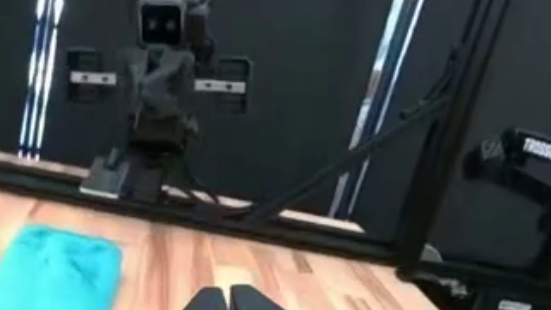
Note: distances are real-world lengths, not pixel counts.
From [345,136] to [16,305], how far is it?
109.3cm

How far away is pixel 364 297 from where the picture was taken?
671 mm

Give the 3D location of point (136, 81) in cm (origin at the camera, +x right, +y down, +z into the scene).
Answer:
(-13.1, -6.9, 51.9)

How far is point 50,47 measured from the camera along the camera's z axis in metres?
1.333

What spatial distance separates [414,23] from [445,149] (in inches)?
26.71

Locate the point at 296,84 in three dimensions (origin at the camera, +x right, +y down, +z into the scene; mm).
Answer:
(42, -164, 1375)

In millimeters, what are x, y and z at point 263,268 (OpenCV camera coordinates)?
(-15, 137, 670)

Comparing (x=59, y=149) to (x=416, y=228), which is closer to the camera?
(x=416, y=228)

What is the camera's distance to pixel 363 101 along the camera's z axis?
4.595 ft

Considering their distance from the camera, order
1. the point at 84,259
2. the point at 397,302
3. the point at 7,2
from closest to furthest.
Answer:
the point at 84,259
the point at 397,302
the point at 7,2

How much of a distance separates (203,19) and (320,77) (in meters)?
0.835

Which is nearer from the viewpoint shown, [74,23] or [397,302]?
[397,302]

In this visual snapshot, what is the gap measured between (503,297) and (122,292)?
0.580 metres

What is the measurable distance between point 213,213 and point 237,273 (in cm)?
15.6

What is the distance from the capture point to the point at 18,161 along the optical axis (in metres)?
0.808

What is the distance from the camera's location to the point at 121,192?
0.733 metres

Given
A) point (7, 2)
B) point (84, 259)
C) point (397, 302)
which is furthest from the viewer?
point (7, 2)

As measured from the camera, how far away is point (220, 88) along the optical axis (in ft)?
1.824

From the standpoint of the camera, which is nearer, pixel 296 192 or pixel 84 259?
pixel 84 259

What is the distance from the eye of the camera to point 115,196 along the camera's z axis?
2.365 feet

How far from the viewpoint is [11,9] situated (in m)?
1.304

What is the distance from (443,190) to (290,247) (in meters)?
0.214

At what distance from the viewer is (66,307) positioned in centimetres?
41.4
